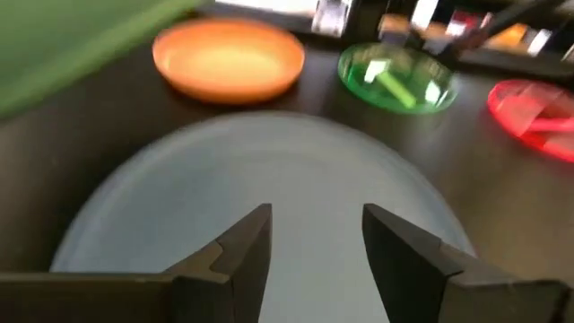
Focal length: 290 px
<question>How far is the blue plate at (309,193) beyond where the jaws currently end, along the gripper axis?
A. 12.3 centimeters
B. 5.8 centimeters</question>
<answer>A</answer>
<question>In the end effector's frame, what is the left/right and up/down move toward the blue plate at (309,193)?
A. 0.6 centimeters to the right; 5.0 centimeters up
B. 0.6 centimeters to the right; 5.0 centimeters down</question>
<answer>B</answer>
